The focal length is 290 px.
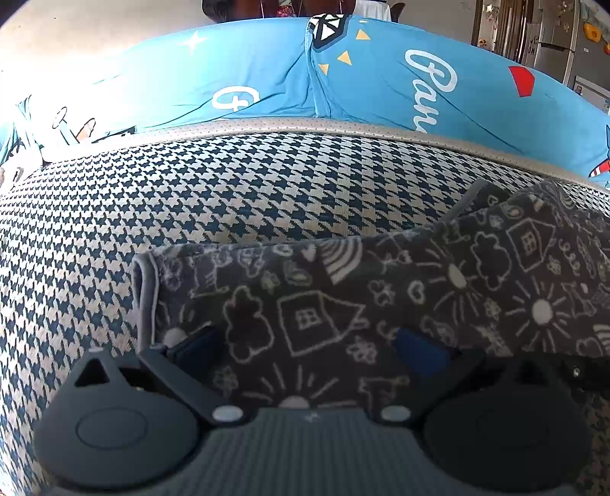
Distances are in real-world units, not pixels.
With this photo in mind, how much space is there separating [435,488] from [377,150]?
34.9 centimetres

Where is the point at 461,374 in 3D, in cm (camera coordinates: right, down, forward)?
(4.6, 3.4, 7.3)

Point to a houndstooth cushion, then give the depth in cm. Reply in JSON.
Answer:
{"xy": [228, 198], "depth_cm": 26.5}

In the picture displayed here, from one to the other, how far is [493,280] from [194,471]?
200 millimetres

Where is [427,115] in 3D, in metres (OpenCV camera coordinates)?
(0.173, -0.218, 0.354)

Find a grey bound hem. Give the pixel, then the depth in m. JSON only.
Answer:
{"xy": [146, 290], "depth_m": 0.141}

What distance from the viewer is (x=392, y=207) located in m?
0.259

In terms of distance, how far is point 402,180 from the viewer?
0.288 meters

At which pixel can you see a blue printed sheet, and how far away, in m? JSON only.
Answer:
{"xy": [267, 69], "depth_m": 0.337}

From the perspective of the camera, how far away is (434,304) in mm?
156

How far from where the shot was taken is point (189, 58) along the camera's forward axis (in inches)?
12.86

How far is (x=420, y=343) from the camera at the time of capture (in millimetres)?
112

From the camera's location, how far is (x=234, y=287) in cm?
15.9

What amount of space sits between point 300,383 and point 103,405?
9.7 cm

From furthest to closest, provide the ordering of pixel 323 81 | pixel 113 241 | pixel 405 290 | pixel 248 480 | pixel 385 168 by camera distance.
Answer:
1. pixel 323 81
2. pixel 385 168
3. pixel 113 241
4. pixel 405 290
5. pixel 248 480

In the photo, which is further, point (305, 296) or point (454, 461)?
point (305, 296)

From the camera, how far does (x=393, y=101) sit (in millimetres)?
349

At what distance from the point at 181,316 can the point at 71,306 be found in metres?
0.144

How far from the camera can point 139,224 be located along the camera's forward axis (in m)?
0.247
